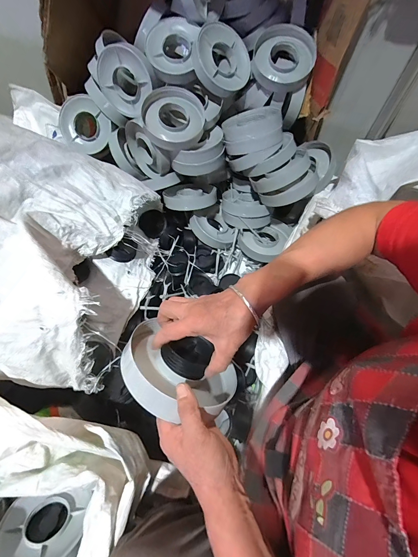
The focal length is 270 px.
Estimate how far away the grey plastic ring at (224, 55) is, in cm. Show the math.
Endpoints: (221, 22), (221, 98)
Actual span ~ 19.7 cm
Span in pixels = 98 - 22 = 76 px
Depth = focal length * actual span / span in pixels = 270 * 19.7 / 76 = 70.0 cm
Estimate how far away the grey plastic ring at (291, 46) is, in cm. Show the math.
Endpoints: (284, 24), (284, 93)
Actual span ~ 18.3 cm
Span in pixels = 93 - 24 = 69 px
Depth = focal length * actual span / span in pixels = 270 * 18.3 / 69 = 71.6 cm
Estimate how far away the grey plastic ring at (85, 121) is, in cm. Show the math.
Endpoints: (64, 103), (104, 149)
Actual span ~ 18.3 cm
Span in pixels = sqrt((104 - 64)**2 + (149 - 103)**2) = 61 px
Depth = focal length * actual span / span in pixels = 270 * 18.3 / 61 = 81.0 cm
